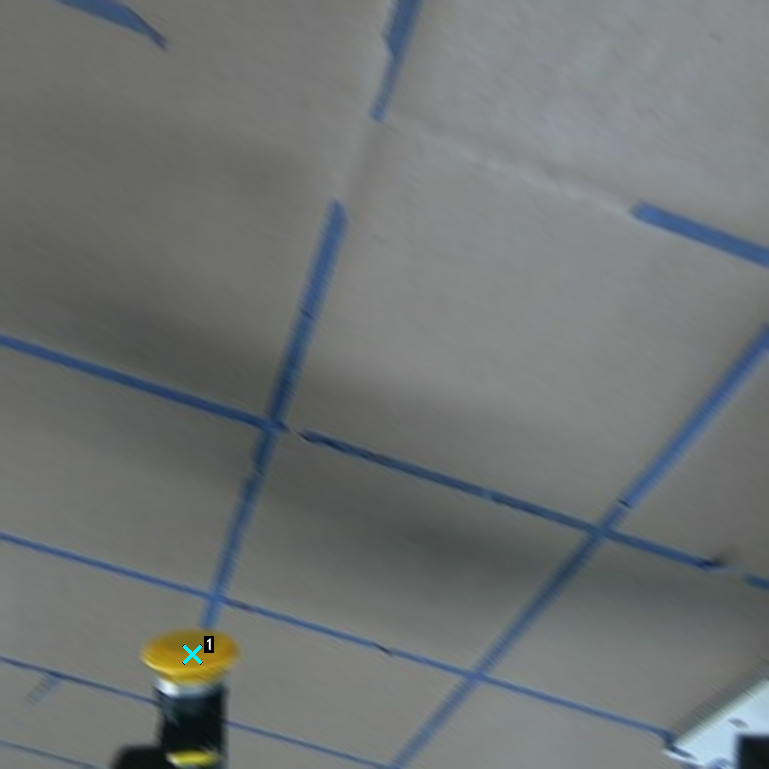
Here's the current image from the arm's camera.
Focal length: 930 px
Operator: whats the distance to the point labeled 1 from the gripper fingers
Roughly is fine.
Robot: ~344 mm
